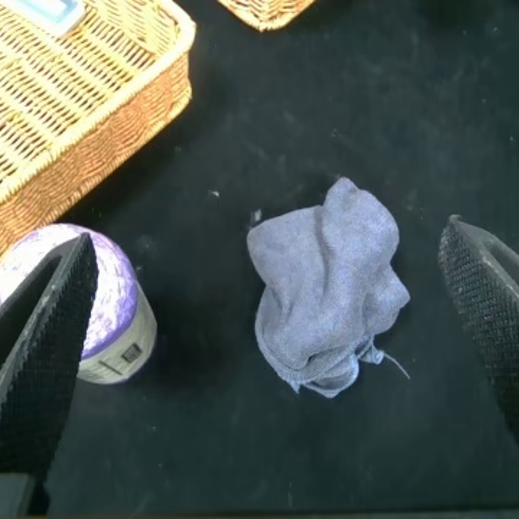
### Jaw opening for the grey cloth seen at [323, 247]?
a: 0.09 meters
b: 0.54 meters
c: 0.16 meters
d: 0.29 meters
a

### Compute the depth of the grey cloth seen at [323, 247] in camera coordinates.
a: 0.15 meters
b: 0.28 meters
b

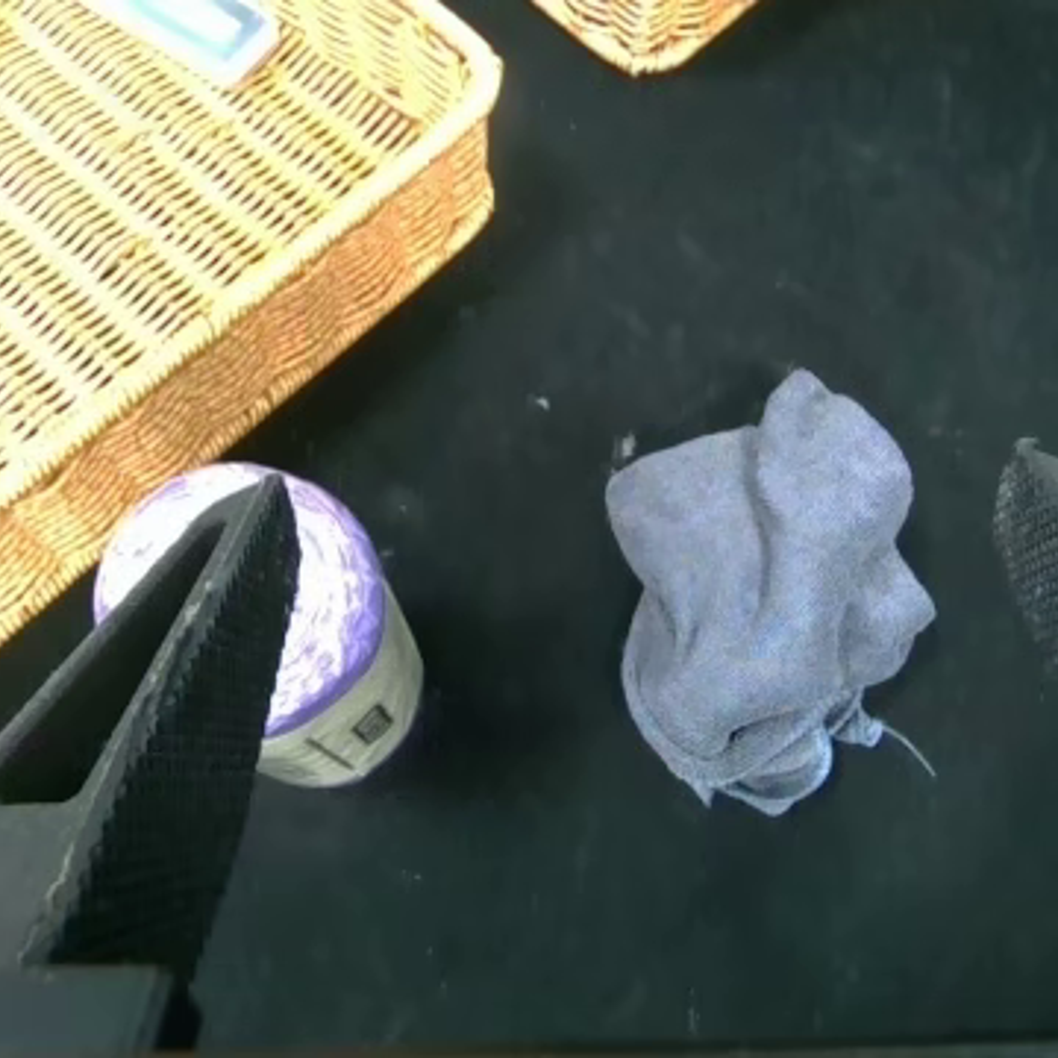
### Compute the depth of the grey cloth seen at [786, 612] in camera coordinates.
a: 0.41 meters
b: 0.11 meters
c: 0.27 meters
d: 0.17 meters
c

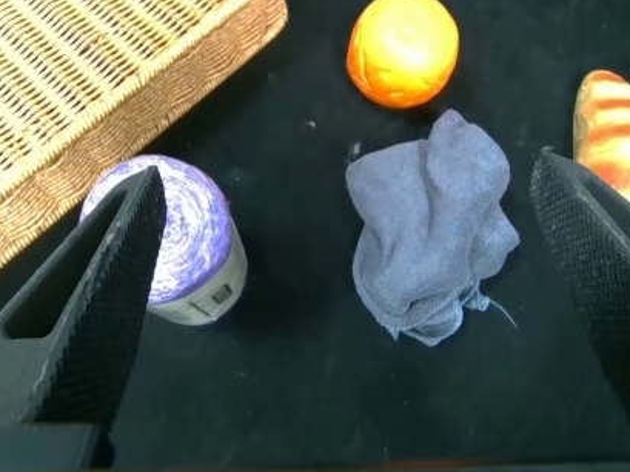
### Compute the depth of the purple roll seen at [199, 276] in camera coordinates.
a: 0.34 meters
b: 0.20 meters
b

